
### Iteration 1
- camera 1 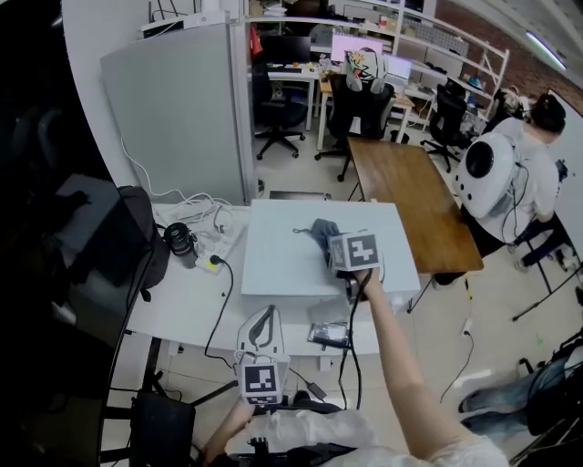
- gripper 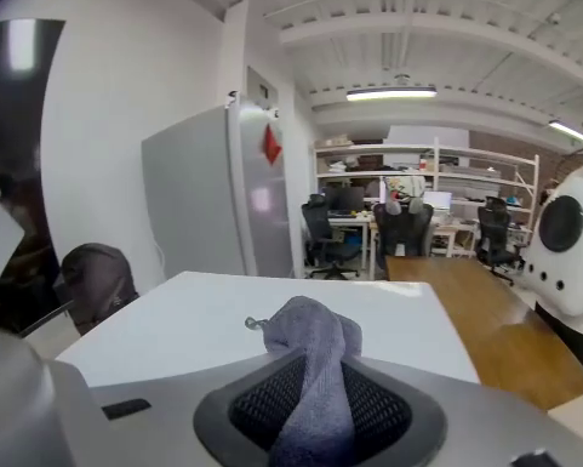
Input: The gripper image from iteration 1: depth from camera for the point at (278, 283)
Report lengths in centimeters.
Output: 27.1 cm.

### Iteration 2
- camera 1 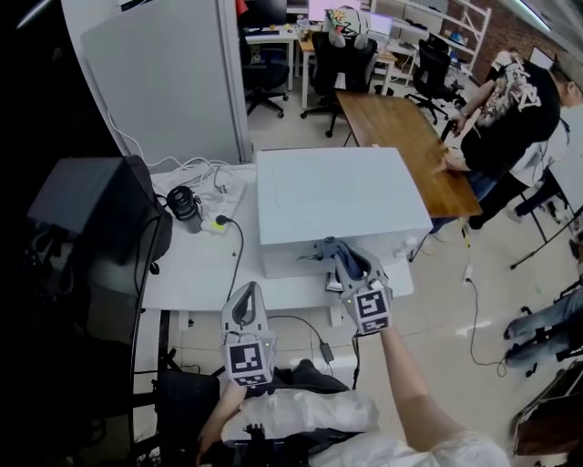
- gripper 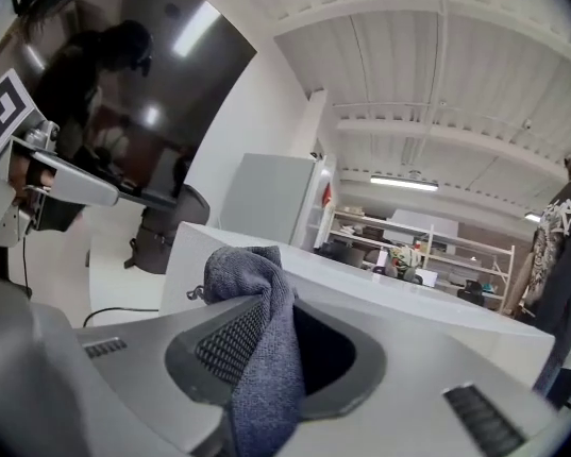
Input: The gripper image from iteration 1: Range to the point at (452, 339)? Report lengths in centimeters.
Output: 10.7 cm.
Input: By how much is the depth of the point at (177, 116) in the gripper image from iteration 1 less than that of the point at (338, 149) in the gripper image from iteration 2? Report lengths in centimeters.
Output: 132.2 cm.
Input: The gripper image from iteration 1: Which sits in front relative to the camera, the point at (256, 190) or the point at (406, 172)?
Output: The point at (256, 190).
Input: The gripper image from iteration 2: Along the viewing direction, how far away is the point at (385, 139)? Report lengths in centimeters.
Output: 207.3 cm.
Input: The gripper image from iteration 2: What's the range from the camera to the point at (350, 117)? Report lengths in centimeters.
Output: 191.0 cm.
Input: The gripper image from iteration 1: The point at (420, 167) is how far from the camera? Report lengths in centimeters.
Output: 245.4 cm.
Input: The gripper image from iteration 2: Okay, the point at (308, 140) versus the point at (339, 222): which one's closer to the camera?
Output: The point at (308, 140).
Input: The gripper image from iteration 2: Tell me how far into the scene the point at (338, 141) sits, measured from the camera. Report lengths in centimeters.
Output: 219.1 cm.
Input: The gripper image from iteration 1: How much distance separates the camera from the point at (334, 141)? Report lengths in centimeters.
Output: 279.0 cm.
